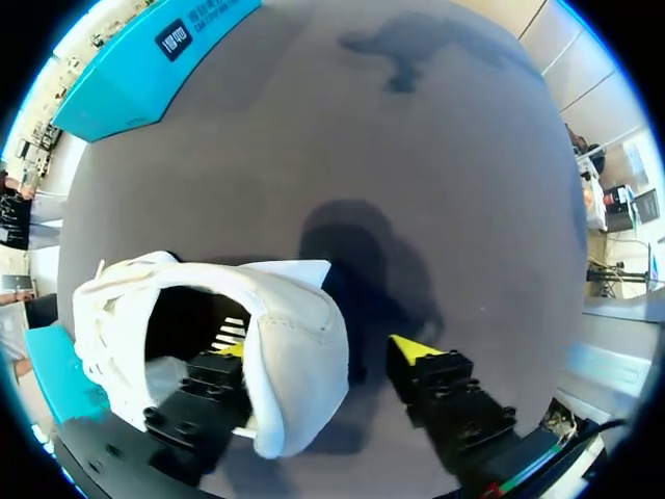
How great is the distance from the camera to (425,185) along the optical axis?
167mm

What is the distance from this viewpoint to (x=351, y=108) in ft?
0.57

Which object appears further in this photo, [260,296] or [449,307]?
[449,307]

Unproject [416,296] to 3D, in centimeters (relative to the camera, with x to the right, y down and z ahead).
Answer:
(6.7, 3.3, 16.1)

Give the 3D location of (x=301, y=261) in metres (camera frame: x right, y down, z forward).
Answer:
(-0.021, 0.005, 0.156)

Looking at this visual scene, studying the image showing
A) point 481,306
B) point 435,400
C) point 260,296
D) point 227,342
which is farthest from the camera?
point 481,306

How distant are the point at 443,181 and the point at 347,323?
0.14 m

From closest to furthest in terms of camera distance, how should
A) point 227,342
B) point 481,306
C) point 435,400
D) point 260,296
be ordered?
point 435,400
point 260,296
point 227,342
point 481,306

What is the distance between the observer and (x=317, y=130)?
0.17m

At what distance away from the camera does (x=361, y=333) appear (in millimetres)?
160

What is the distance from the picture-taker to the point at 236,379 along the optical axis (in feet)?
0.23

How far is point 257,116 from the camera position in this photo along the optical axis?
175 millimetres

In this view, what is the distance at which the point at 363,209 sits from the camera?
166 mm

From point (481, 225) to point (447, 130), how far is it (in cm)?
9.9

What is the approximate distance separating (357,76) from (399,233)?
0.17m

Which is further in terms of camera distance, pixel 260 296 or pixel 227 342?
pixel 227 342

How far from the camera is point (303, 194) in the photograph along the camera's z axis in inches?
6.61

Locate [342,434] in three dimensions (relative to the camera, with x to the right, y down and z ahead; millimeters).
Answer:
(11, 166, 154)

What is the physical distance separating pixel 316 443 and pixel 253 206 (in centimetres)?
22.6

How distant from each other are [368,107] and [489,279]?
0.20m

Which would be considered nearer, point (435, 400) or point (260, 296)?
point (435, 400)

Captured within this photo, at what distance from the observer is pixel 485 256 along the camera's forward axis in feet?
0.53

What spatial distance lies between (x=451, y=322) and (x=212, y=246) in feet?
0.69
